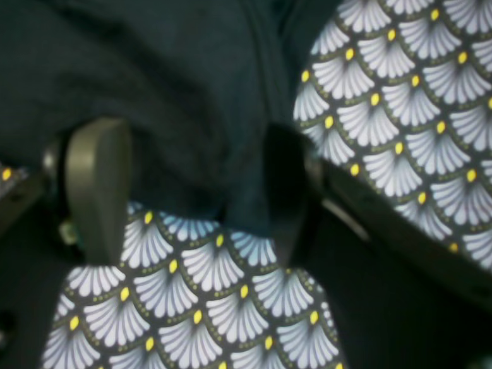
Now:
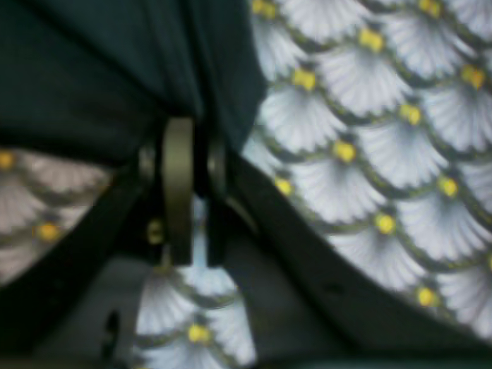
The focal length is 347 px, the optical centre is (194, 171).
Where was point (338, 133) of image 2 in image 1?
hidden
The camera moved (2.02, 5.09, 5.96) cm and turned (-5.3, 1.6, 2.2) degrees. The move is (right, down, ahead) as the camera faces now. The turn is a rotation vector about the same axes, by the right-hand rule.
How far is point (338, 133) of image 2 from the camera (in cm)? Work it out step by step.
Same point in image 1: hidden, so can't triangulate
Estimated depth ~ 12.7 cm
